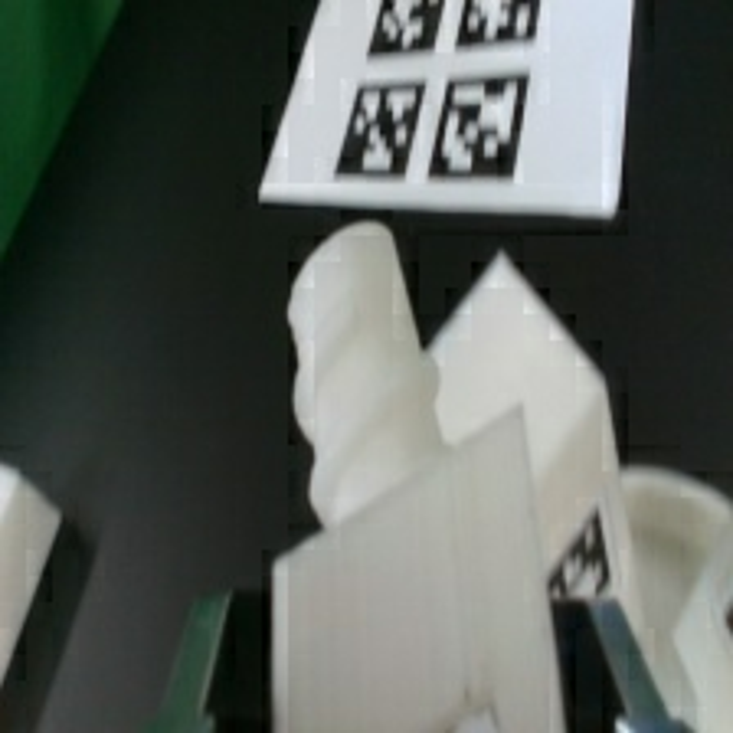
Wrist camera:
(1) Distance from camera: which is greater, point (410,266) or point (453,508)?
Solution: Point (410,266)
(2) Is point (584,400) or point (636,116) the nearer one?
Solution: Point (584,400)
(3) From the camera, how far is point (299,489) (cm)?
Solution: 25.2 centimeters
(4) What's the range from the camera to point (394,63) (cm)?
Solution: 33.5 centimeters
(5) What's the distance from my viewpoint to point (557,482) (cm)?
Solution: 12.2 centimeters
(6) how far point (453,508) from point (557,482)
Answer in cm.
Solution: 6.0 centimeters
